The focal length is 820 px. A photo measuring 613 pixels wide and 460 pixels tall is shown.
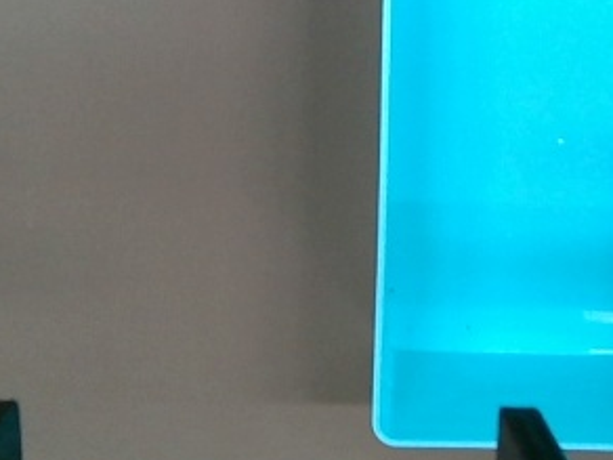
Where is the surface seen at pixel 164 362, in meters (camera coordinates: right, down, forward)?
(-0.093, 0.085, 0.549)

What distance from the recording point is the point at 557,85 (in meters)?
0.478

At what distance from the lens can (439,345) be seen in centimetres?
53.4

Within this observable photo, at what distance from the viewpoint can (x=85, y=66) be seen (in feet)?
1.601

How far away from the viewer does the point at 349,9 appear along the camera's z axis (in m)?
0.467

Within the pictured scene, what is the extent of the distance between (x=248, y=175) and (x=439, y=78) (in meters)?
0.131

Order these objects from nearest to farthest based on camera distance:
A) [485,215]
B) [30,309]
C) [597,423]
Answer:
1. [597,423]
2. [485,215]
3. [30,309]

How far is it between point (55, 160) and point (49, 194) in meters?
0.023

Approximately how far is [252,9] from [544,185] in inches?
8.20

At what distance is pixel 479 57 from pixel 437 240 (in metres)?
0.116

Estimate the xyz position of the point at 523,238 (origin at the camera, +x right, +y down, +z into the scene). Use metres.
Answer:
(0.136, 0.004, 0.511)

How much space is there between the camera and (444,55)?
0.473 m

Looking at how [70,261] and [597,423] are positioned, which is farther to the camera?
[70,261]

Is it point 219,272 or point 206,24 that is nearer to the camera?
point 206,24

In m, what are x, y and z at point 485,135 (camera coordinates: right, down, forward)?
(0.109, -0.058, 0.490)

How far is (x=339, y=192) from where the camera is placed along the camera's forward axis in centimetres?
50.5

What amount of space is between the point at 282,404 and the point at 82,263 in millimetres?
159

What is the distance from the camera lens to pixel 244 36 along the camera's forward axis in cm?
47.5

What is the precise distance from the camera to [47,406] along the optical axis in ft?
1.857

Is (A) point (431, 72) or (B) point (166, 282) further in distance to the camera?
(B) point (166, 282)

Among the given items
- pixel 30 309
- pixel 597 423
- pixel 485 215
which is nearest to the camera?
pixel 597 423

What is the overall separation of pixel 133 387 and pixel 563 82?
339 mm

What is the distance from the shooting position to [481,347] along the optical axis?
0.534 meters
